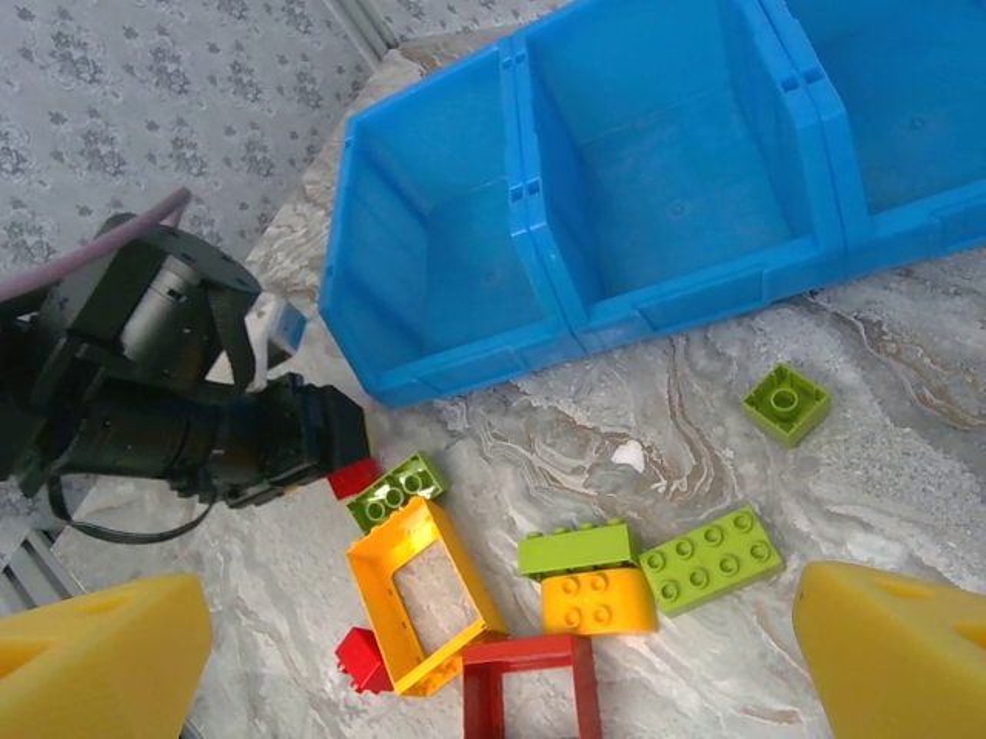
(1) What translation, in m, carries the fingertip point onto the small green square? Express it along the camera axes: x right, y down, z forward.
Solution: 0.157, -0.018, 0.232
